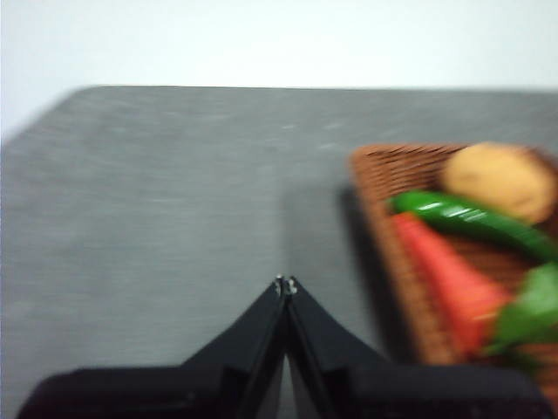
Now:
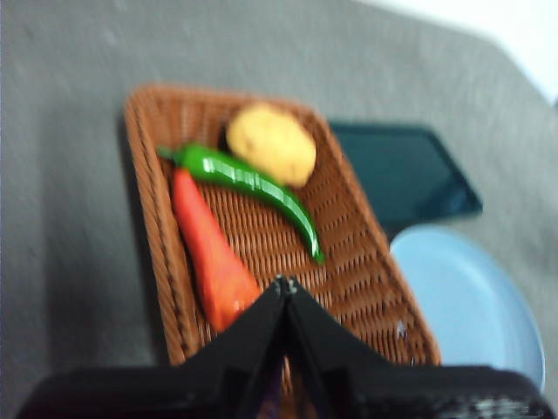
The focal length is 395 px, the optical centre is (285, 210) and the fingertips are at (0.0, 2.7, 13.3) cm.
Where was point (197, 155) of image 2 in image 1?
[418, 195]
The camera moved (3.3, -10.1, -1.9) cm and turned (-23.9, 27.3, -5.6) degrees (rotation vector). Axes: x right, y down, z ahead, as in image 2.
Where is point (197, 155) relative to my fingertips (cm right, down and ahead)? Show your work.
In image 1: (418, 195)
Lens distortion: small
Without the rotation = (418, 195) rotated by (23.9, -27.3, 5.6) degrees = (235, 23)
Shift in y = 23 - 155 = -132 px
Pixels from centre = 23 - 210 = -187 px
Depth = (focal length * move down - pixels from centre * move ahead) / shift = (395 * (-10.1) - (-187) * (-1.9)) / (-132) = (-3989.5 - 355.3) / (-132) = -4344.8 / (-132) = 32.9 cm
Right of the camera = (x - centre x) * depth / focal length = (197 - 285) * 32.9 / 395 = -7.3 cm
Down from the camera = (y - centre y) * depth / focal length = (155 - 210) * 32.9 / 395 = -4.6 cm
Offset = (right, down, depth) - fingertips = (-7.3, -4.6, 32.9) - (0.0, 2.7, 13.3) = (-7.3, -7.3, 19.6) cm
Between the fingers? no
